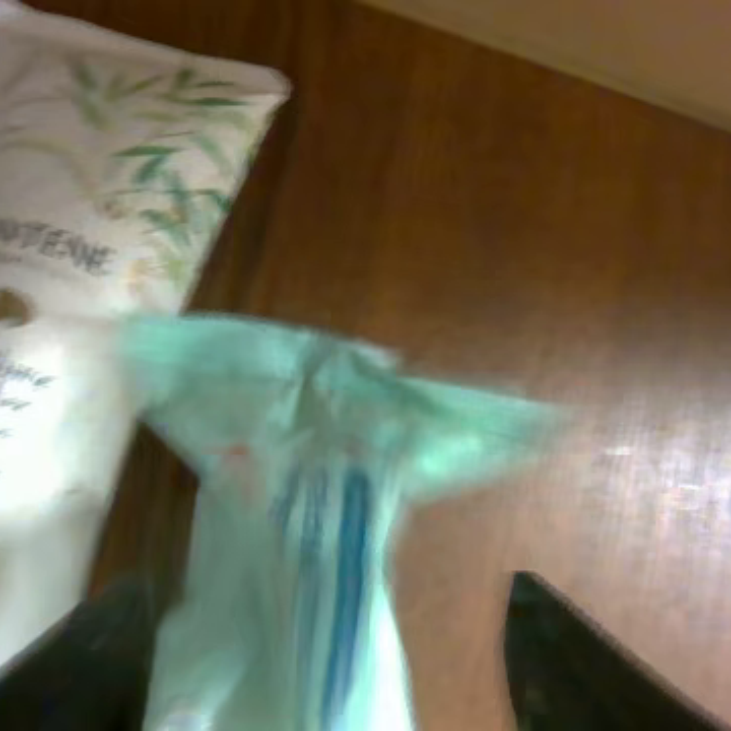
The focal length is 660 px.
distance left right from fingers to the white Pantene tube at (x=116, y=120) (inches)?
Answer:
1.9 in to the left.
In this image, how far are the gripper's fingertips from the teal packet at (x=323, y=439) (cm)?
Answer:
Around 6.9 cm.
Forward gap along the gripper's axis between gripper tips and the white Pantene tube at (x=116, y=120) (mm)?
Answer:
Around 90 mm.
